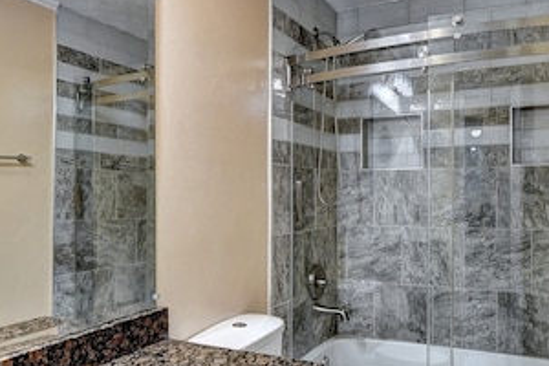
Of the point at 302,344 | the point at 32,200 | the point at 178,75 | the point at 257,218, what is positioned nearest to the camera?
the point at 32,200

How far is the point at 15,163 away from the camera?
118 centimetres

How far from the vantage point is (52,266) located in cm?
128

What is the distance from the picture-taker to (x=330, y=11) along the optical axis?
10.1 ft

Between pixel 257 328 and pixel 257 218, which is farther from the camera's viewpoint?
pixel 257 218

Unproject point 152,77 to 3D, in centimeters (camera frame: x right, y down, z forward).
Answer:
(-39, -34, 157)

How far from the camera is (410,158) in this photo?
9.68 ft

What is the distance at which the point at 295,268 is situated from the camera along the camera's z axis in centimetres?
256

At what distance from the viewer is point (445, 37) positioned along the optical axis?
2.48 meters

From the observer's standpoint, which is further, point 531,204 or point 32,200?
point 531,204

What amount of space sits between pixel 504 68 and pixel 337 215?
1233 millimetres

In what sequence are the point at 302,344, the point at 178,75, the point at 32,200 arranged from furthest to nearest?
the point at 302,344 > the point at 178,75 > the point at 32,200

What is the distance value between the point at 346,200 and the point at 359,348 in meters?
0.86

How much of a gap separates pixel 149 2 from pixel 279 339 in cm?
131

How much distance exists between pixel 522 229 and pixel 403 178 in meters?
0.67

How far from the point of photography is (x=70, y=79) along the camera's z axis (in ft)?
4.33

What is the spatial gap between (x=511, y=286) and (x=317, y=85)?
149cm

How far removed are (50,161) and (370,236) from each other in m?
2.14

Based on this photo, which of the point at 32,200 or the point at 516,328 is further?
the point at 516,328

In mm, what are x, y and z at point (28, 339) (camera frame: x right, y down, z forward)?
(-585, 369, 1190)

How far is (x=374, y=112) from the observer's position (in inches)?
118

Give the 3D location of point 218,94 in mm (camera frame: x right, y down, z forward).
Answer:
(-219, -347, 1928)

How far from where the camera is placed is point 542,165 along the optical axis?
266 cm
